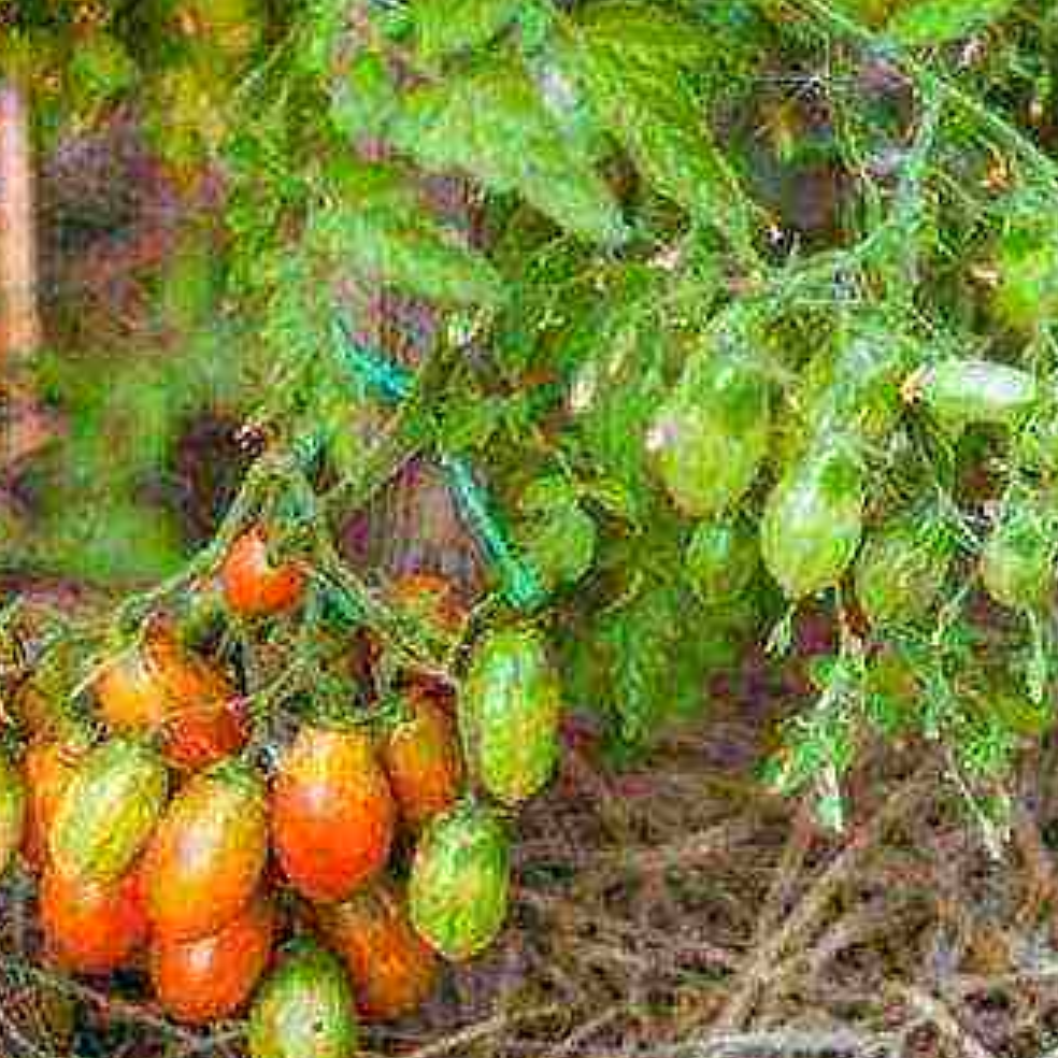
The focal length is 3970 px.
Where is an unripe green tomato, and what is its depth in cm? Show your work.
Pixel: (511, 714)
Edge pixels: (508, 801), (517, 627)
Span in pixels = √((517 - 508)² + (801 - 627)²) = 174 px
Real span ≈ 5.7 cm
Depth = focal length × real span / span in pixels = 3970 × 5.7 / 174 = 130.1 cm
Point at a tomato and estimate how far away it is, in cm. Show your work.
Pixel: (204, 856)
Edge pixels: (172, 937), (237, 769)
Span in pixels = √((237 - 172)² + (937 - 769)²) = 180 px
Real span ≈ 5.9 cm
Depth = focal length × real span / span in pixels = 3970 × 5.9 / 180 = 130.1 cm
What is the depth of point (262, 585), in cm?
136.4
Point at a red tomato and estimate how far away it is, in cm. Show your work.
Pixel: (330, 811)
Edge pixels: (330, 901), (333, 727)
Span in pixels = √((333 - 330)² + (901 - 727)²) = 174 px
Real span ≈ 5.8 cm
Depth = focal length × real span / span in pixels = 3970 × 5.8 / 174 = 132.3 cm
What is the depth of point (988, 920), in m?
1.568
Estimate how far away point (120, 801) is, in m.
1.297
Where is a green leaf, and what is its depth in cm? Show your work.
Pixel: (511, 149)
Edge pixels: (417, 91), (624, 217)
Span in pixels = √((624 - 417)² + (217 - 91)²) = 242 px
Real span ≈ 7.1 cm
Depth = focal length × real span / span in pixels = 3970 × 7.1 / 242 = 116.5 cm
